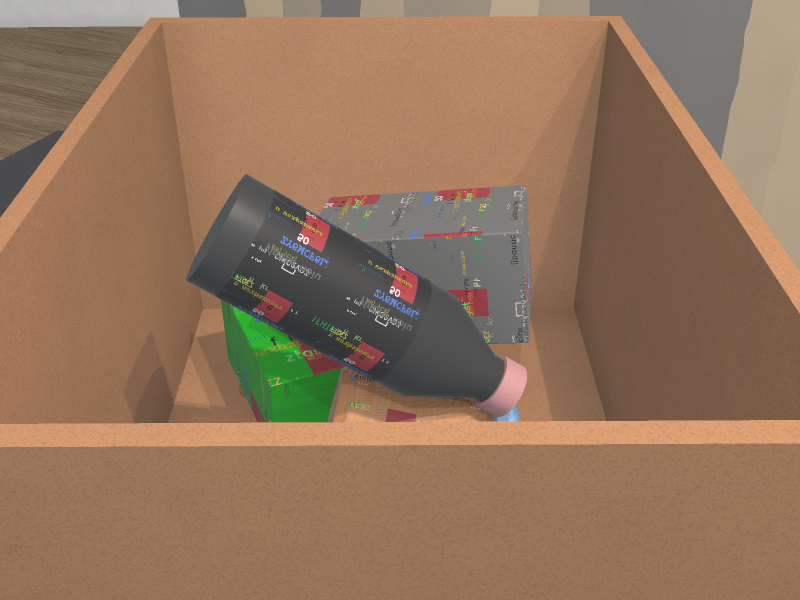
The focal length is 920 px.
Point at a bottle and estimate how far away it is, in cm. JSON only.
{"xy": [349, 301], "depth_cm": 43.0}
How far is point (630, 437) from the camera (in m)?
0.256
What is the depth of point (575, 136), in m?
0.623
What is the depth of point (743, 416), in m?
0.357
